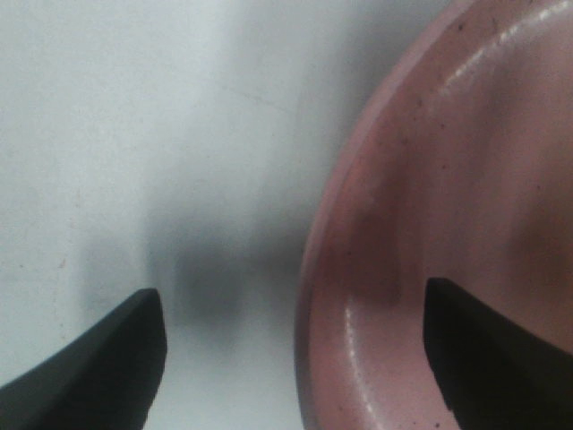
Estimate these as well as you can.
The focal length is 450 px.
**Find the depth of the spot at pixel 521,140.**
about 11.8 cm

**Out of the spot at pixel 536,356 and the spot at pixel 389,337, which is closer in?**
the spot at pixel 536,356

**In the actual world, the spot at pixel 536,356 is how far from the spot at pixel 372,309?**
about 4.8 cm

